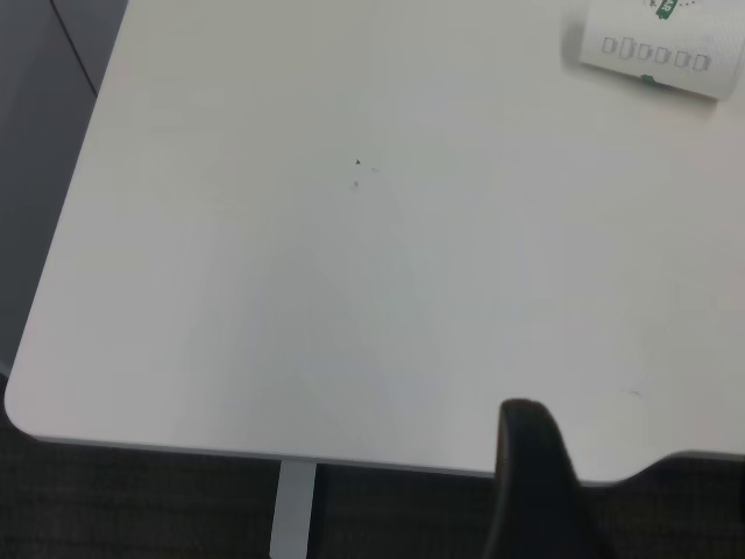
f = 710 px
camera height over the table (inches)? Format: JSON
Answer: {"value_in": 18.7}
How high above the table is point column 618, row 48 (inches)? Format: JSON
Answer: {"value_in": 1.2}
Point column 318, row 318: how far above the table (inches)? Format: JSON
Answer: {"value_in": 0.0}
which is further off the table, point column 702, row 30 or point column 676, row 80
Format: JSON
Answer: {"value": "point column 702, row 30"}
